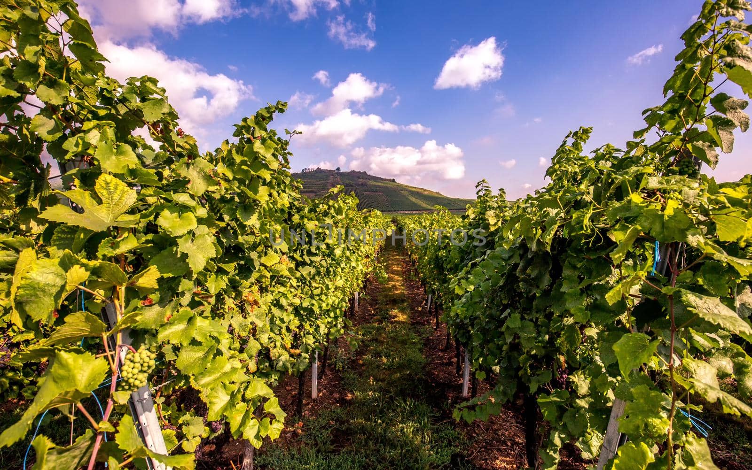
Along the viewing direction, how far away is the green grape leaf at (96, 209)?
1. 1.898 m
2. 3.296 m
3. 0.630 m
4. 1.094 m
3. 0.630 m
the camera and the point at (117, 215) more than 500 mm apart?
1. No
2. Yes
2. Yes
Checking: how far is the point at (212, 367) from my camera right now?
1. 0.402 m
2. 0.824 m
2. 0.824 m
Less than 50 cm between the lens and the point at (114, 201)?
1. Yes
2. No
2. No
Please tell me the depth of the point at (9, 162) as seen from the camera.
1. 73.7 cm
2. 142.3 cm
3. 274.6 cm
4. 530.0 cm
1. 73.7 cm
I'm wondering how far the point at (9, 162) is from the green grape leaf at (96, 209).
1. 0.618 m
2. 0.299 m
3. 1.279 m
2. 0.299 m
